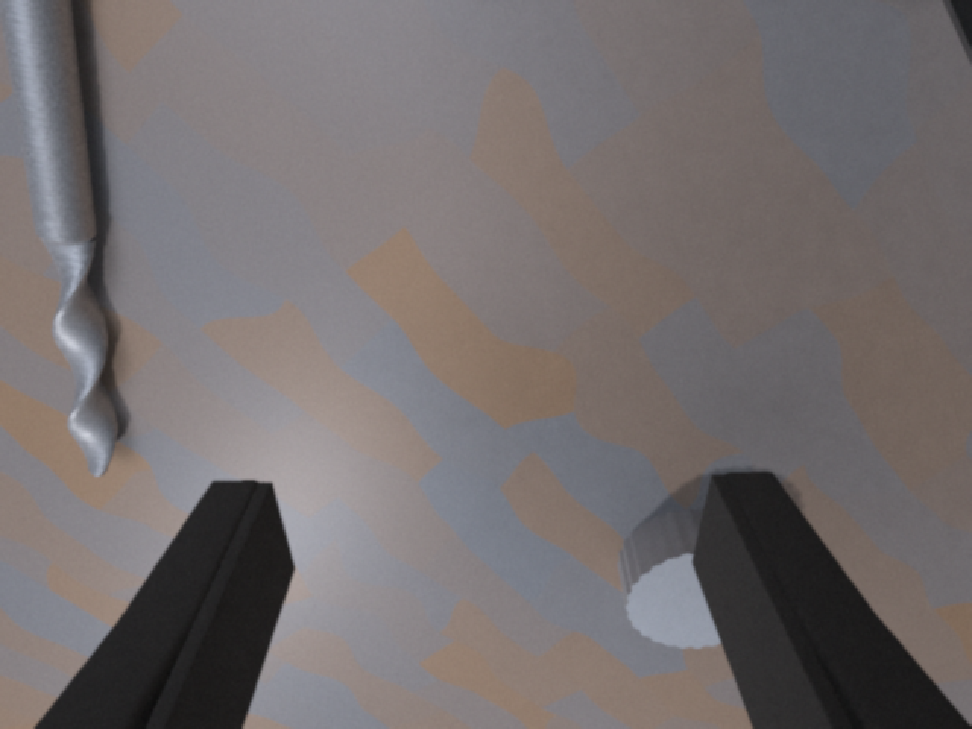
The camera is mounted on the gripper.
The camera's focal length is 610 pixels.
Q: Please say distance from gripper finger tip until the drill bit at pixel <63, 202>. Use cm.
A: 11.8 cm
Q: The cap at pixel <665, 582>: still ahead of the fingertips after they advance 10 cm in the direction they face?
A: no
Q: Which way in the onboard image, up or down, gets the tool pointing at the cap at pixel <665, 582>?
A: down
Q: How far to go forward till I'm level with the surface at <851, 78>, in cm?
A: 7.1 cm
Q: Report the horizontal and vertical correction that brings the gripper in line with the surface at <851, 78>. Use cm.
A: right 7.5 cm / up 5.5 cm
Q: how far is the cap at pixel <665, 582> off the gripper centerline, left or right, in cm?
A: right 5.3 cm
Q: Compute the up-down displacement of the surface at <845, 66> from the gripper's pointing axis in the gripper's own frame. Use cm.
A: up 5.7 cm
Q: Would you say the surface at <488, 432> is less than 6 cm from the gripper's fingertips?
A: no
